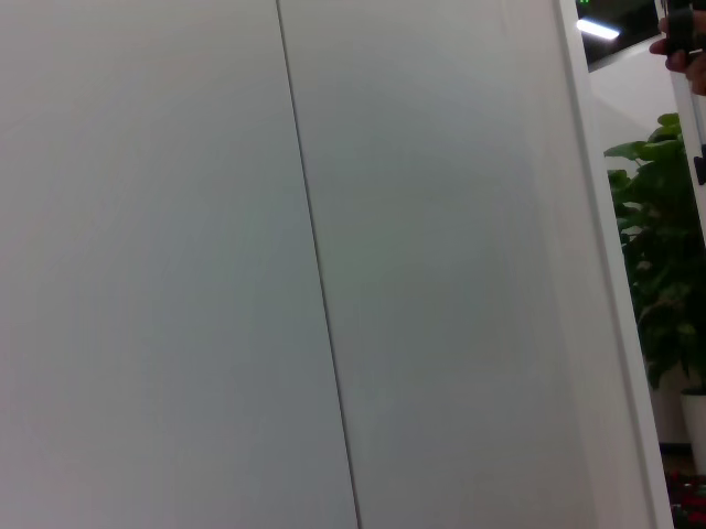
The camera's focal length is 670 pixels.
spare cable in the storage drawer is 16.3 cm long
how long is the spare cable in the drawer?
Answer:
16.3 cm
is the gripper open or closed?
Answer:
can't tell, no jaws clearly visible
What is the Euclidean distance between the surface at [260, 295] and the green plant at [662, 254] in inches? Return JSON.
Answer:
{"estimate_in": 76.9}
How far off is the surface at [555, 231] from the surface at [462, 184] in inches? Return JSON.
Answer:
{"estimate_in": 7.4}
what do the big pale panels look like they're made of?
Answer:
They look like smooth painted board or metal, hard to say which.
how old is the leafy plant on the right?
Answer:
Can't tell the plant's age from a photo.
